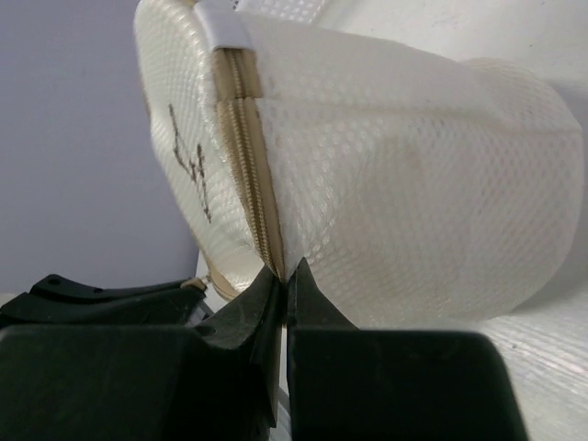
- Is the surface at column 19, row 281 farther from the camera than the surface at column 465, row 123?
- yes
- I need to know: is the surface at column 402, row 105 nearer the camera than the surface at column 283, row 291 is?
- no
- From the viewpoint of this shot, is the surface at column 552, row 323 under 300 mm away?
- yes
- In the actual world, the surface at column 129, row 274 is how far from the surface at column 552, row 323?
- approx. 718 mm
